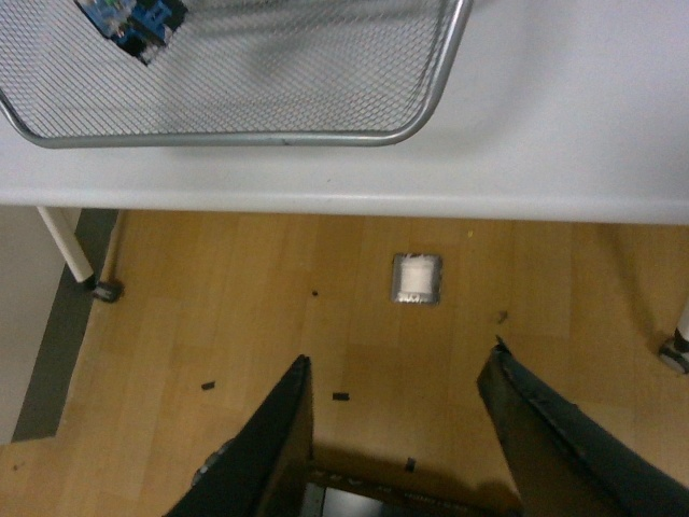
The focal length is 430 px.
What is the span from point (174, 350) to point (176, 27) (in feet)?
3.669

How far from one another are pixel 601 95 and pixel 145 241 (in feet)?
4.413

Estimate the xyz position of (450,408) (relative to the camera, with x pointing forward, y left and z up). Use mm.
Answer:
(930, -229, -315)

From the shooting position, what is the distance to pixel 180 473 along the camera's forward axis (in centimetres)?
110.6

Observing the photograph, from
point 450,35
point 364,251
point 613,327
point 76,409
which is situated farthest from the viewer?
point 76,409

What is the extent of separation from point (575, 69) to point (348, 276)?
0.854 meters

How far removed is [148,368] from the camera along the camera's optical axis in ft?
4.012

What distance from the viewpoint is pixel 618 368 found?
33.49 inches

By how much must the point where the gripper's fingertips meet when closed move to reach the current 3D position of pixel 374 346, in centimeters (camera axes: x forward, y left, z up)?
(91.8, -6.1, -17.3)

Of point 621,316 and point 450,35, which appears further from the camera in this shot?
point 621,316

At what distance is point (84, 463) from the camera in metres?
1.211

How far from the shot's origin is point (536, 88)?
25.8cm

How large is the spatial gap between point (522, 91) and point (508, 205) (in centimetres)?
7.4

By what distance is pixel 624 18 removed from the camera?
0.253 metres

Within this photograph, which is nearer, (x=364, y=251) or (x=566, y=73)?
(x=566, y=73)

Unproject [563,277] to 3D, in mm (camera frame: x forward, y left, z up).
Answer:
(922, -473, -29)

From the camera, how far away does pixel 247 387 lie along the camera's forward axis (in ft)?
3.624

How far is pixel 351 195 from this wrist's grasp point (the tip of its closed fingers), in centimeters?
18.7

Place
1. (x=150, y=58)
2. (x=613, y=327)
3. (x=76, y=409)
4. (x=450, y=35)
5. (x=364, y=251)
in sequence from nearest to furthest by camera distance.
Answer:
(x=450, y=35) < (x=150, y=58) < (x=613, y=327) < (x=364, y=251) < (x=76, y=409)

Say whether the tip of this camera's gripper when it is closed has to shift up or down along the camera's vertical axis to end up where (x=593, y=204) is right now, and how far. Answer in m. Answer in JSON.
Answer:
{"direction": "up", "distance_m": 0.055}

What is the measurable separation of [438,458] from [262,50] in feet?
2.851

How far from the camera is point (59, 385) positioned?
50.47 inches

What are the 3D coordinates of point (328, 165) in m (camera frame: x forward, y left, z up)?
(0.285, 0.011, 0.065)

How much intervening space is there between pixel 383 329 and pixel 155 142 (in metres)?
0.852

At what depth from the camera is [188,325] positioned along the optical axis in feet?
3.981

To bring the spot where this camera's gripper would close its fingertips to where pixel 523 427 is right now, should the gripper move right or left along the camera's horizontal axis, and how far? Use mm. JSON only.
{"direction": "right", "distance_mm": 26}
